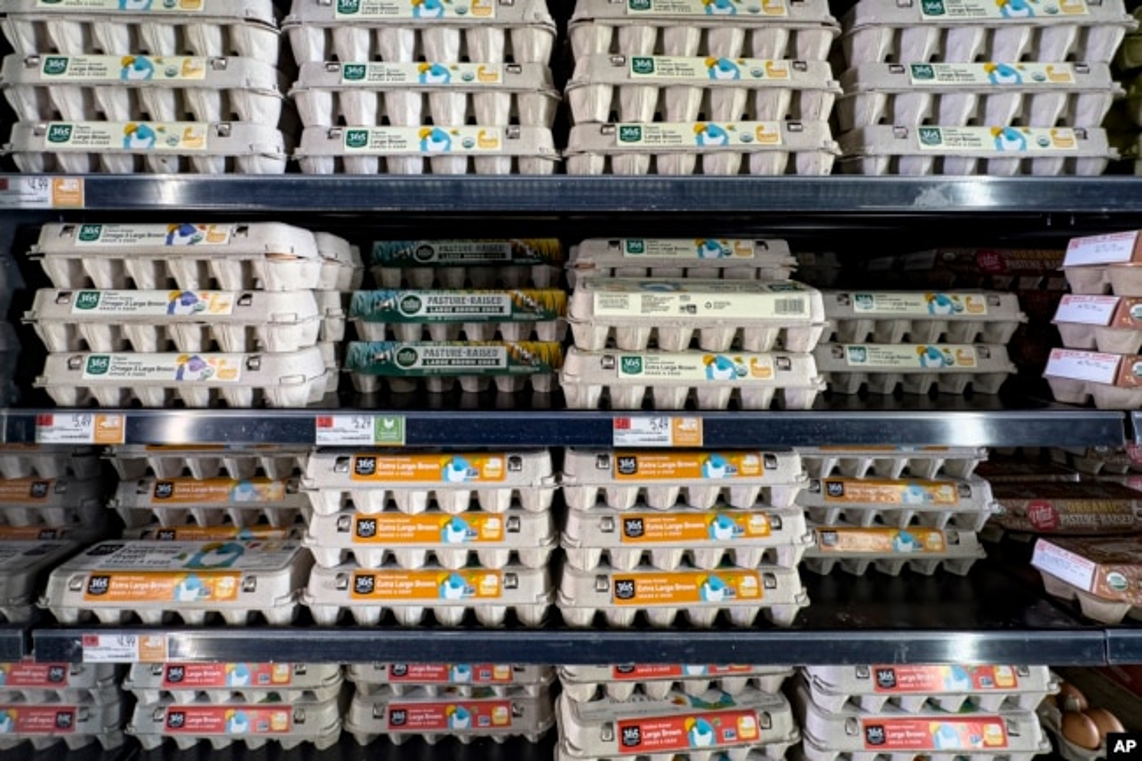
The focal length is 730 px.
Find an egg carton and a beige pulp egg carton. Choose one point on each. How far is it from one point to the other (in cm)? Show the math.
Egg carton: at (173, 318), depth ≈ 75.7 cm
Beige pulp egg carton: at (705, 146), depth ≈ 75.8 cm
Offset across the image ≈ 58.2 cm
Depth offset = 75.8 − 75.7 = 0.1 cm
Straight-line distance = √(offset across the image² + depth offset²) = √(58.2² + 0.1²) = 58.2 cm
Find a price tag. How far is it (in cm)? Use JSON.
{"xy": [657, 431], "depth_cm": 75.0}
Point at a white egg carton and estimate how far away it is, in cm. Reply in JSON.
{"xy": [187, 378], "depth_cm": 75.6}
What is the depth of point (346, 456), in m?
0.79
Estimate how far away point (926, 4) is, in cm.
76.8
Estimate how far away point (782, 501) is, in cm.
80.2
